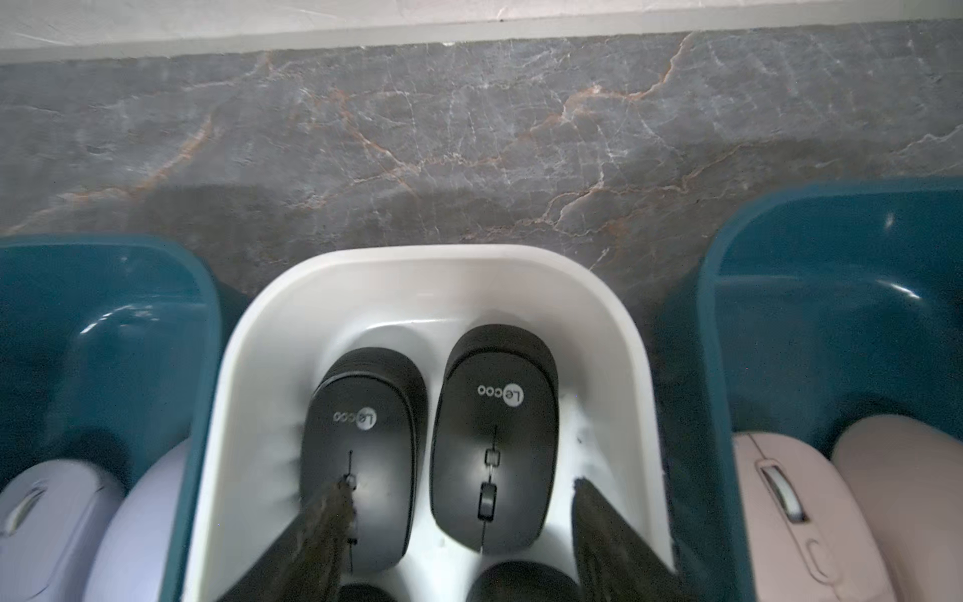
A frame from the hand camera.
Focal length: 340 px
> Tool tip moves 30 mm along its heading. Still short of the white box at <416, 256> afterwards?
yep
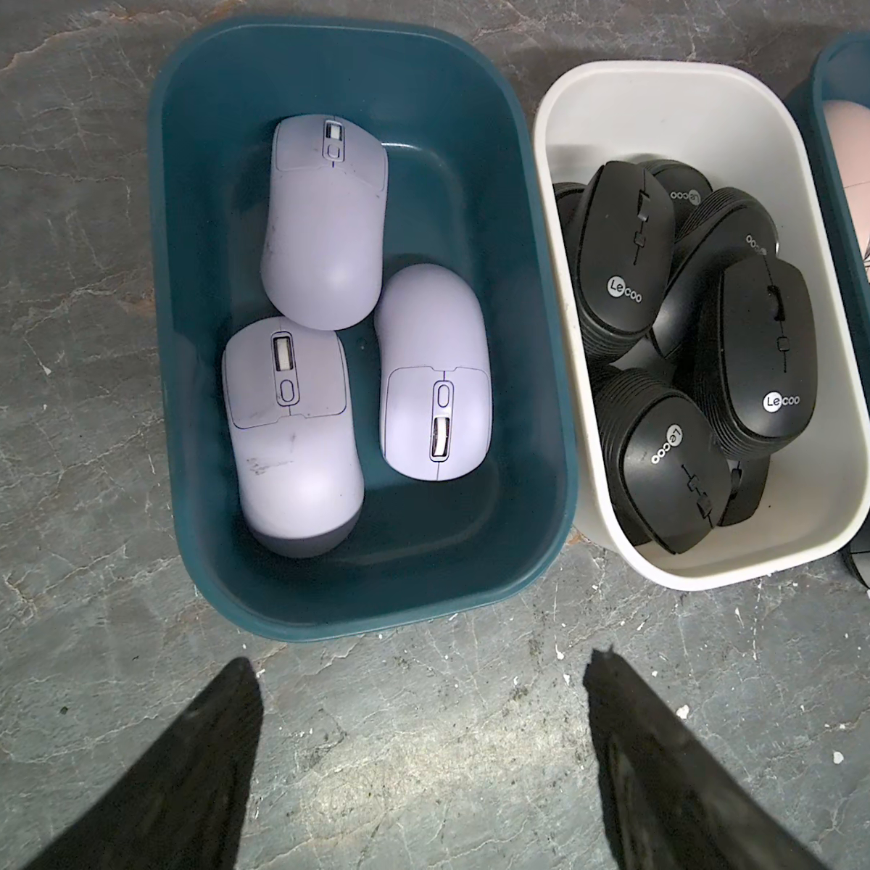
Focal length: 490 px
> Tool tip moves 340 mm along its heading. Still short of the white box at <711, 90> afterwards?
nope
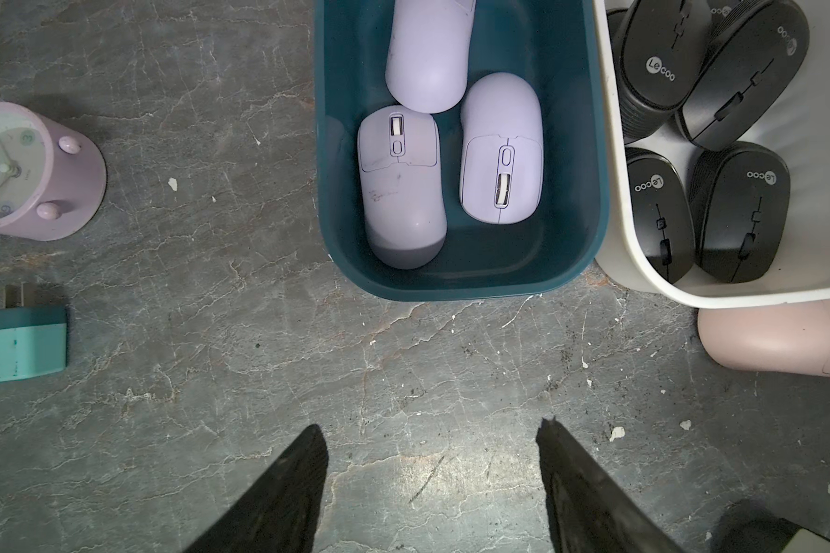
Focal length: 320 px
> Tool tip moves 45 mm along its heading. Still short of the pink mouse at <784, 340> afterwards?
yep
